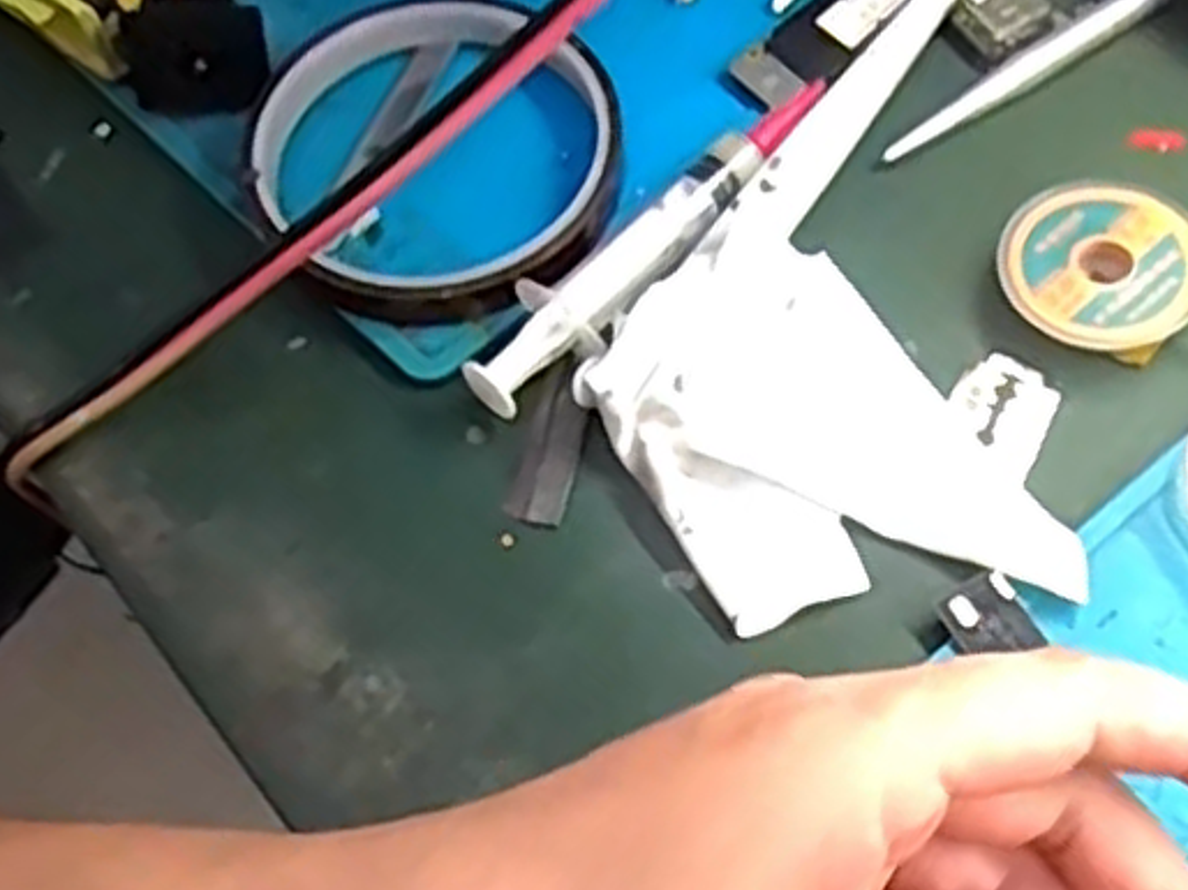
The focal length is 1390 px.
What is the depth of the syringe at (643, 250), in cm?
31.3
